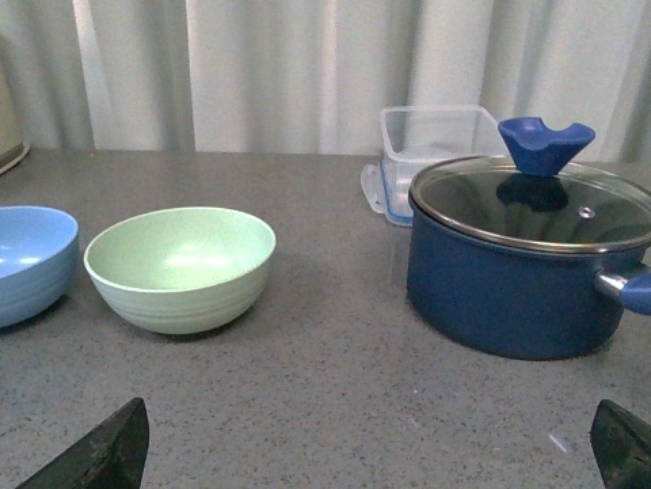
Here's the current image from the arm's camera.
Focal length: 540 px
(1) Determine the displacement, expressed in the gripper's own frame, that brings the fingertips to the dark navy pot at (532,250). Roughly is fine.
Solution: Right: 12 cm, down: 7 cm, forward: 21 cm
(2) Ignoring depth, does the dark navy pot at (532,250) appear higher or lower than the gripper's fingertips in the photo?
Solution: Higher
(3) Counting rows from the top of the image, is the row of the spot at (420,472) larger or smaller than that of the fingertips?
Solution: Larger
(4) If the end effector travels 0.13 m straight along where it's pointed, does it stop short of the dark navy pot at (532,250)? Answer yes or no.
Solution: Yes
